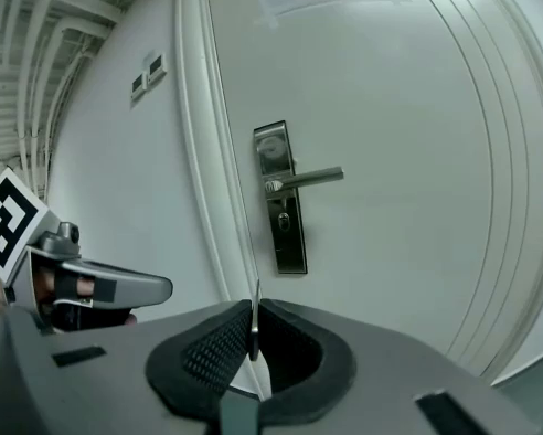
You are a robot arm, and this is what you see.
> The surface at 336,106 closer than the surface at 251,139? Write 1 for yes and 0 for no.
1
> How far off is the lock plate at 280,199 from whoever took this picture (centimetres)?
34.0 centimetres.
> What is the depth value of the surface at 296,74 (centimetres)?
28.1 centimetres.
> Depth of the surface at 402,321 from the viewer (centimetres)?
31.2 centimetres.
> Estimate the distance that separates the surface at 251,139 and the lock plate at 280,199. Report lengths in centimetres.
14.6 centimetres.
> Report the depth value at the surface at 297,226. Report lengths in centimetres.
34.1 centimetres.
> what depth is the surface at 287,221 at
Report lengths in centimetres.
34.6 centimetres.
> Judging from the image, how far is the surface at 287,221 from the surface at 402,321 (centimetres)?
38.0 centimetres.
